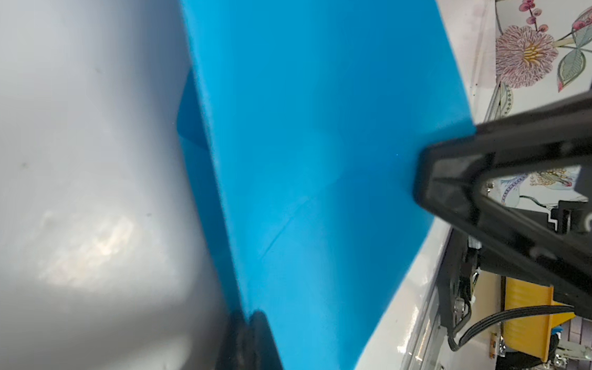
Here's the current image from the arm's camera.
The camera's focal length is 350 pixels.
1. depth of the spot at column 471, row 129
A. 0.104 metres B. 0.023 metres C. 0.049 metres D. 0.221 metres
A.
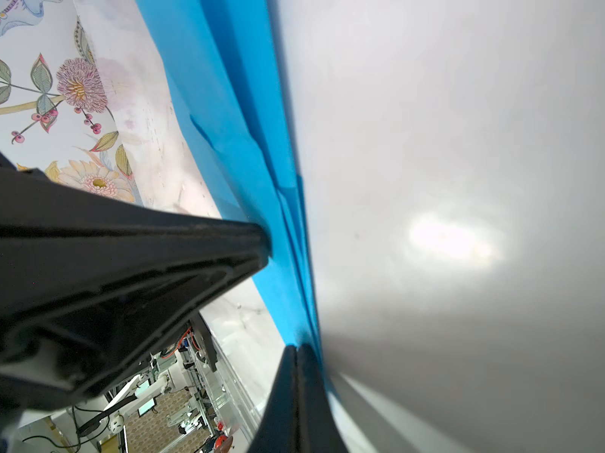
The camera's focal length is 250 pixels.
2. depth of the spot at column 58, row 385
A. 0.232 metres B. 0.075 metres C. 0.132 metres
B.
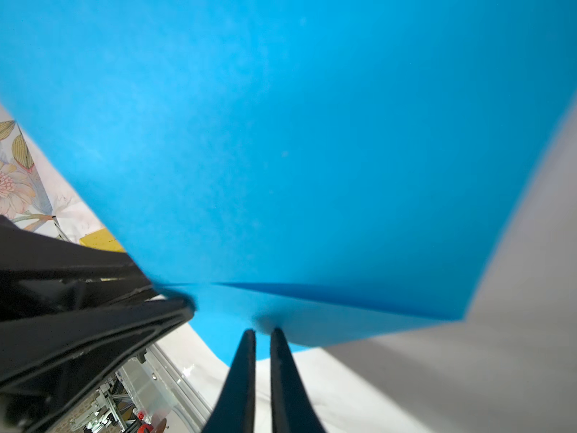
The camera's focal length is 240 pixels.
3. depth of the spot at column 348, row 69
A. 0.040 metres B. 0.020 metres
A.
